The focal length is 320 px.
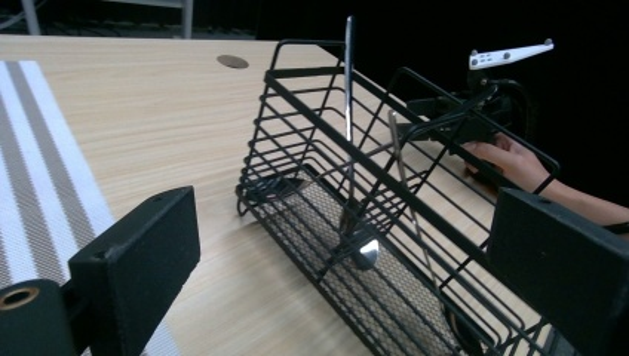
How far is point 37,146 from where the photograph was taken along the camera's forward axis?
266mm

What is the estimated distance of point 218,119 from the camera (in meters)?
0.38

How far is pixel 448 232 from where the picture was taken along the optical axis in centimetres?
13.1

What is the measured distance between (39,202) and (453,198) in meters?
0.40

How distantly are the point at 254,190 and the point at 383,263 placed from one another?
0.404ft

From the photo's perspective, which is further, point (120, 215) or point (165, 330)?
point (120, 215)

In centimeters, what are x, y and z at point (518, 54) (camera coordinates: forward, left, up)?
(36.0, -23.0, 14.0)

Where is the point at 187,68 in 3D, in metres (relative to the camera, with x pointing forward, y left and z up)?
(0.447, 0.177, 0.153)

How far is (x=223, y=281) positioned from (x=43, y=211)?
0.14 metres

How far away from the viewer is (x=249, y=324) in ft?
0.68

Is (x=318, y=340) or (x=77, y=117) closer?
(x=318, y=340)

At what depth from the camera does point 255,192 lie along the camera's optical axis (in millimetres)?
256

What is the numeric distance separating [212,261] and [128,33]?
90.57 inches

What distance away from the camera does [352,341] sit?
218mm

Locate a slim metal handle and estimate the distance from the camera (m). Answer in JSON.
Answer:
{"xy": [349, 73], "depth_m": 0.236}

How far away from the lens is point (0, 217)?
21.2 cm

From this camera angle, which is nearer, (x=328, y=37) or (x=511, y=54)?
(x=511, y=54)

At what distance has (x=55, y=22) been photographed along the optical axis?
1.83m

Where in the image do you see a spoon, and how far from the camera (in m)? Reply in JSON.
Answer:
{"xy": [364, 251], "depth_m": 0.232}
